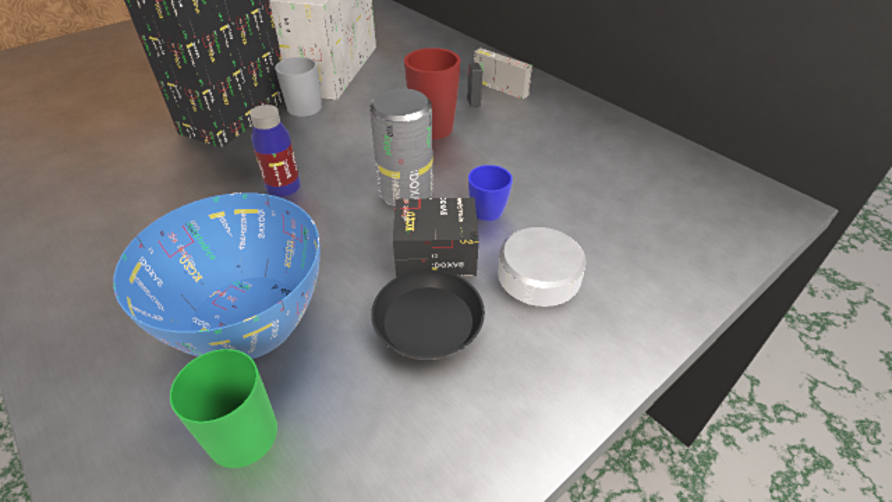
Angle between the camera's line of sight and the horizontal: 44°
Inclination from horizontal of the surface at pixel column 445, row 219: 0°
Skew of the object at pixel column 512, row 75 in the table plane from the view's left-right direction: 39°
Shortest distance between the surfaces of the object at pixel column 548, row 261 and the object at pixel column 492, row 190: 1.9 inches
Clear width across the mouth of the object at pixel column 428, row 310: 3.9 inches
